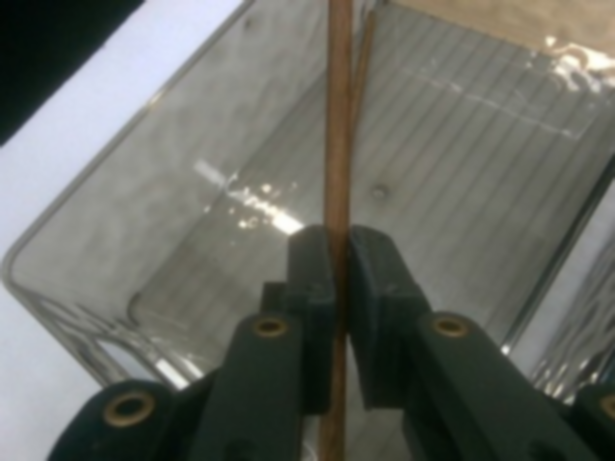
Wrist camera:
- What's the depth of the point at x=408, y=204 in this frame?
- Looks like 20.8 cm.
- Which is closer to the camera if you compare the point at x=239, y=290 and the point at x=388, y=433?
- The point at x=388, y=433.
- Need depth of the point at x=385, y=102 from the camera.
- Around 23.4 cm.
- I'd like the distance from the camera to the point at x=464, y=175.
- The depth is 20.9 cm.
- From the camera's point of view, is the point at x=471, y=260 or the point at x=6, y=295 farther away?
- The point at x=6, y=295 lies farther out.
